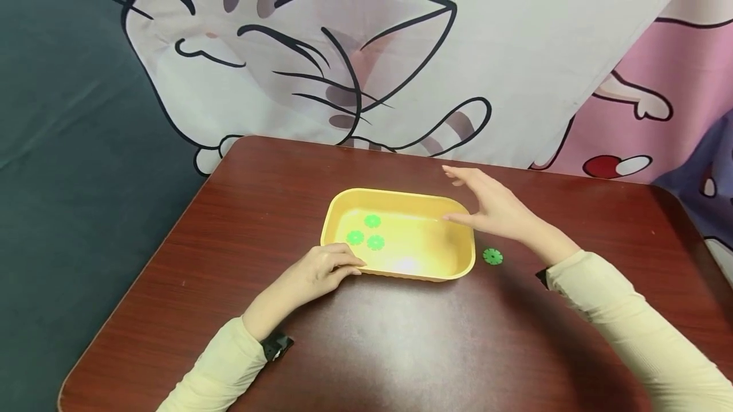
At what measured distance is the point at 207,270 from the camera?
462mm

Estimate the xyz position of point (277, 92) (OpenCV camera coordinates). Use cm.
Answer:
(-18.7, -26.1, 54.9)

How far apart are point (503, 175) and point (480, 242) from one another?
0.212 m

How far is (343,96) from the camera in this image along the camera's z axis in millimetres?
524

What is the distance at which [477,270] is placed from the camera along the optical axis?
18.33 inches

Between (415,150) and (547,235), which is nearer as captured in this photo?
(547,235)

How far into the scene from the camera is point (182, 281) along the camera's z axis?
44.5 centimetres

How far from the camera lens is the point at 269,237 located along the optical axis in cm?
51.1

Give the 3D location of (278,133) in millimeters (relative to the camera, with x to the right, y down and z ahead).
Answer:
(-213, -193, 637)

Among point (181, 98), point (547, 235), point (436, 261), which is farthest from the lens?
point (181, 98)

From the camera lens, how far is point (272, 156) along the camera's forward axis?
2.068ft

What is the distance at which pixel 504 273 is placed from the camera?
0.464 metres

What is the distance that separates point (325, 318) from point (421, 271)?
17.7cm

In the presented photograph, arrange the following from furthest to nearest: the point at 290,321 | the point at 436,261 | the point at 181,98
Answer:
the point at 181,98 → the point at 436,261 → the point at 290,321

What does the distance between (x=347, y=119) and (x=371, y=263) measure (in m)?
0.338

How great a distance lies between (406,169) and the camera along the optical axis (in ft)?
2.017

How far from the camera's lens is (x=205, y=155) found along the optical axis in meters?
0.573

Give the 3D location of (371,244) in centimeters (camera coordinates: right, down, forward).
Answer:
(0.6, 7.6, 48.9)

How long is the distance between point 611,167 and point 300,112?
0.680 metres

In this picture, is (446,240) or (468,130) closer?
(446,240)

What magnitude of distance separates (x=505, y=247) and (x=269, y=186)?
489mm

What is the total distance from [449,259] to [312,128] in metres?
0.429

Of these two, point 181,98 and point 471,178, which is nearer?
point 471,178
